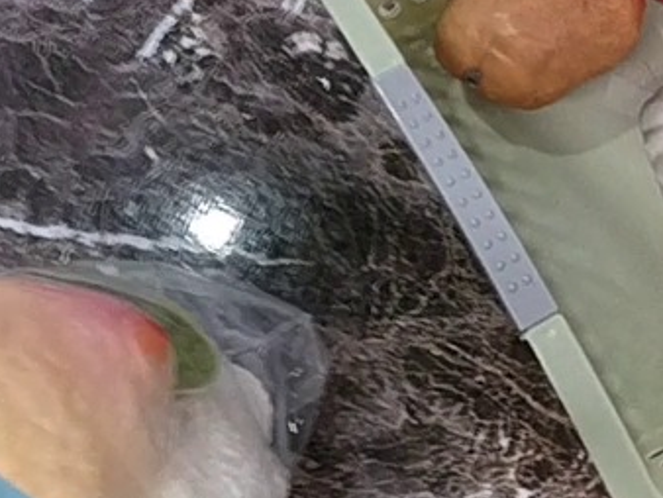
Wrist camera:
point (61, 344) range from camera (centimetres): 12.5
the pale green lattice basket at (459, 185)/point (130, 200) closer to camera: pale green lattice basket at (459, 185)
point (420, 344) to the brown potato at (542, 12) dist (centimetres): 12.6
